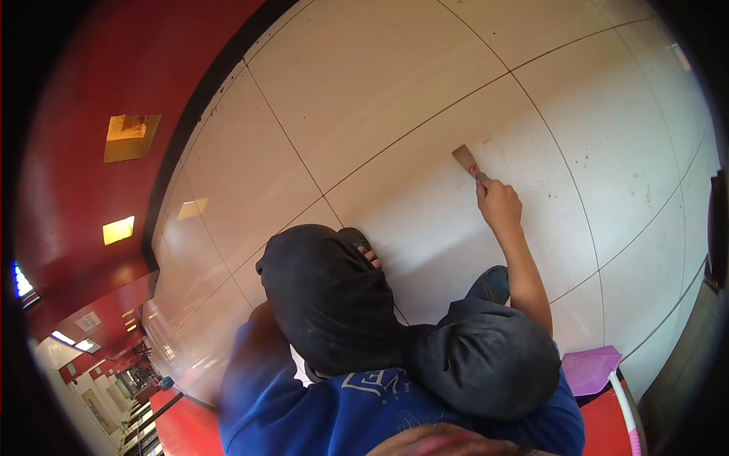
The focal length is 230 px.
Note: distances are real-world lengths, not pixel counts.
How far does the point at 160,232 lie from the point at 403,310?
1.585 meters

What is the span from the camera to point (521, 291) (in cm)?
33.5

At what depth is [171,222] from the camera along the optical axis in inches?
40.06

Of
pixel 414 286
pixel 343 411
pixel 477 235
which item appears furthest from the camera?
pixel 414 286

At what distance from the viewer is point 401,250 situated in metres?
0.593

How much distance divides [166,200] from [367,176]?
1245 mm

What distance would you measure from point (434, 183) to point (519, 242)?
0.247m

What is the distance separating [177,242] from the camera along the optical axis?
1.108 m

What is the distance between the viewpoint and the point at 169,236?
42.22 inches

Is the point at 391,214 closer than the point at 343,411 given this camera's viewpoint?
No

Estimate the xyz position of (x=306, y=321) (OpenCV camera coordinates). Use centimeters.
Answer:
(-7.5, 10.7, 24.5)

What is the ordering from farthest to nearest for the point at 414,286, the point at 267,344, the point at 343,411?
the point at 414,286
the point at 267,344
the point at 343,411

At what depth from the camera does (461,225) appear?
535 millimetres

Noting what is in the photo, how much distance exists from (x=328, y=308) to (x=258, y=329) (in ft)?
0.559

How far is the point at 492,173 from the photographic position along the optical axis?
1.597 ft

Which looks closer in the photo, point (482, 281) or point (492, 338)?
point (492, 338)

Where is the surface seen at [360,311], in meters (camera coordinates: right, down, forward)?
(-0.015, 0.102, 0.274)

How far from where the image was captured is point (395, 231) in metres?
0.585

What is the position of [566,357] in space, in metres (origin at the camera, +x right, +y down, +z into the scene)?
(0.699, 0.464, 0.513)

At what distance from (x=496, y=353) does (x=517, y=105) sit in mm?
528

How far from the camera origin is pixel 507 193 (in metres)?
0.371

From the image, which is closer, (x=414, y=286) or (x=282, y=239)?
(x=282, y=239)

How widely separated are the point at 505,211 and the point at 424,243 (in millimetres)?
238
